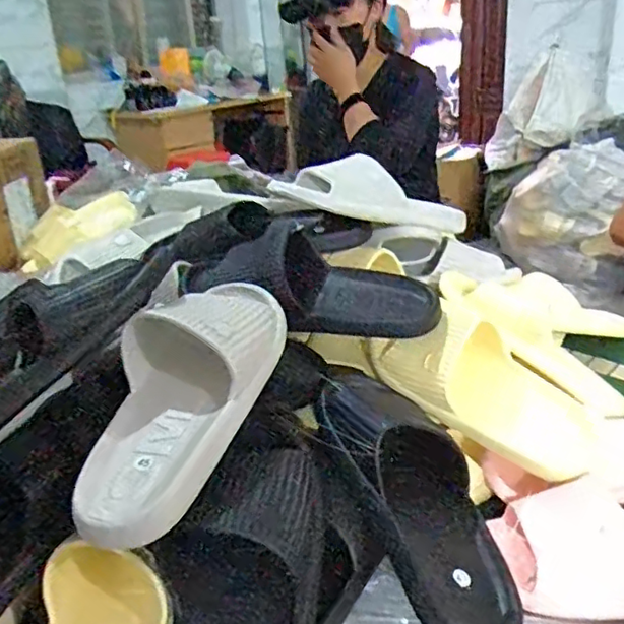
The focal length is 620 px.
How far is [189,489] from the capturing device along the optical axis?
41.8cm

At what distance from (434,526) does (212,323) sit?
0.792 feet

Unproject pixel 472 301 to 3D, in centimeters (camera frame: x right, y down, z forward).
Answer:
(18.2, -1.2, 70.3)

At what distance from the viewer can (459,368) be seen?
1.930 ft

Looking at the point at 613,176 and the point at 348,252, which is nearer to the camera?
the point at 348,252

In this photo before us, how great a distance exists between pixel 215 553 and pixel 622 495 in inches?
14.70

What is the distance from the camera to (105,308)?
0.50 meters

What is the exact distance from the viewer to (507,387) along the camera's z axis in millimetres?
595

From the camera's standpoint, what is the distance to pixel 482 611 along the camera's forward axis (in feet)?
1.51

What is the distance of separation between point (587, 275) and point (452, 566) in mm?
2184

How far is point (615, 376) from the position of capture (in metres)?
0.79

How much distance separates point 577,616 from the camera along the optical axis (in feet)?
1.54

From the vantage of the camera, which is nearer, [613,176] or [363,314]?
[363,314]

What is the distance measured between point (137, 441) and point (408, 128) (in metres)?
1.14

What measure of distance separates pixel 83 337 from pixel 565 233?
2277 millimetres

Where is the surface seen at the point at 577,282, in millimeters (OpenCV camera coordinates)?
(1041, -117, 2428)

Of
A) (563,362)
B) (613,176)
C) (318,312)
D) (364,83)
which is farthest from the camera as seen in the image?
(613,176)

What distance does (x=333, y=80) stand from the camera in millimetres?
1259

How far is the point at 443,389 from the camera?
1.912ft

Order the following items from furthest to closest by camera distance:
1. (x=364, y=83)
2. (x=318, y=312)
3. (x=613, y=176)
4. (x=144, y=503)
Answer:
(x=613, y=176) → (x=364, y=83) → (x=318, y=312) → (x=144, y=503)

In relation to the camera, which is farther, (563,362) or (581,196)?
(581,196)

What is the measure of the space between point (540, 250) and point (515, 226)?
141 millimetres

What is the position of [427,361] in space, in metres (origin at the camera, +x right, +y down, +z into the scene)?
(0.112, 0.048, 0.603)
